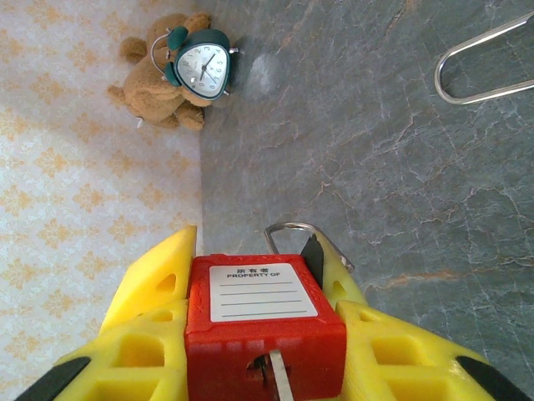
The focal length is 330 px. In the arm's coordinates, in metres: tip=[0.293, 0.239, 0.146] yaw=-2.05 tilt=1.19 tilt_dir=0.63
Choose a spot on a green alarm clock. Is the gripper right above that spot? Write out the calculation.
Green alarm clock: pixel (198, 68)
Going straight down, the gripper lands at: (532, 271)
Offset right in the picture: about -0.386 m
Offset up in the picture: about 0.209 m
Picture right, in the arm's axes = (cos(yaw), sin(yaw)) = (cos(-2.05), sin(-2.05)) = (-0.461, -0.887)
Picture up, in the arm's axes = (-sin(yaw), cos(yaw)) = (0.887, -0.461)
Move = offset right * picture right + offset up * picture up = -0.386 * (-0.461, -0.887) + 0.209 * (0.887, -0.461) = (0.363, 0.246) m
Target = tip + move = (0.293, 0.239) + (0.363, 0.246) = (0.656, 0.485) m
Distance to move = sqrt(0.363^2 + 0.246^2) = 0.439 m
Lined up (within 0.02 m)? 0.439 >= 0.02, so no
